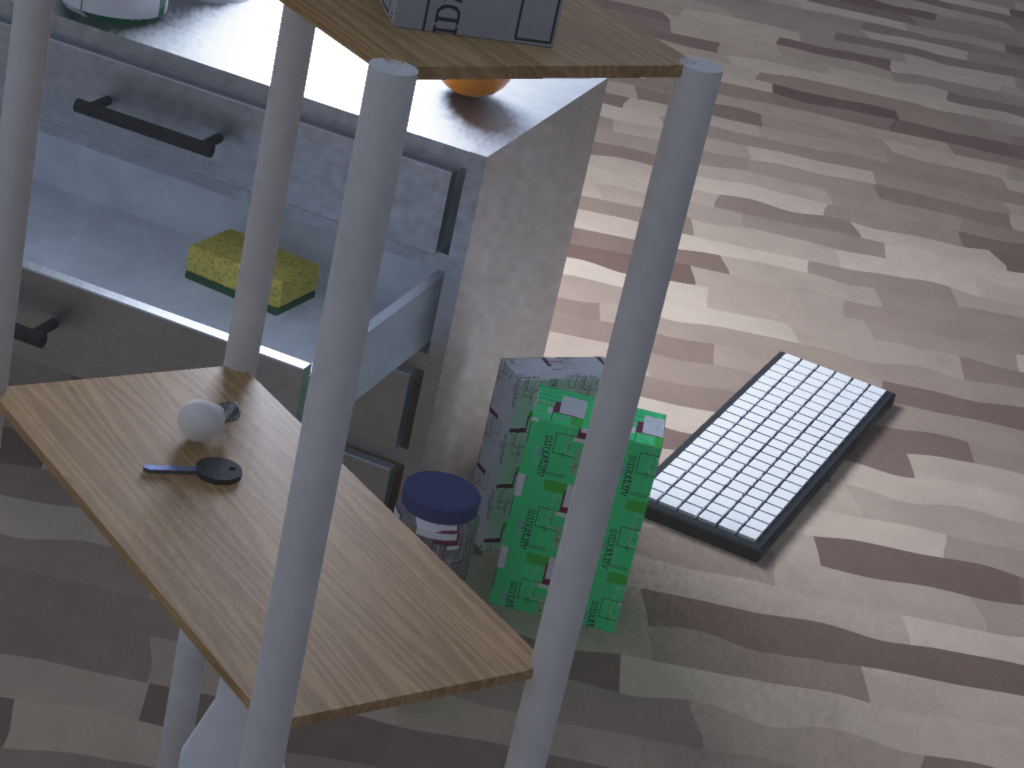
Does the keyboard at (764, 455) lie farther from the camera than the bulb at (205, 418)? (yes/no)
yes
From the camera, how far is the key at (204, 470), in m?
1.20 metres.
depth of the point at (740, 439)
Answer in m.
I'd estimate 2.10 metres.
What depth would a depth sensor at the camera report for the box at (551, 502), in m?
Approximately 1.72 metres.
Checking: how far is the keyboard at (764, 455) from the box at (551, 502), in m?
Just about 0.41 metres.
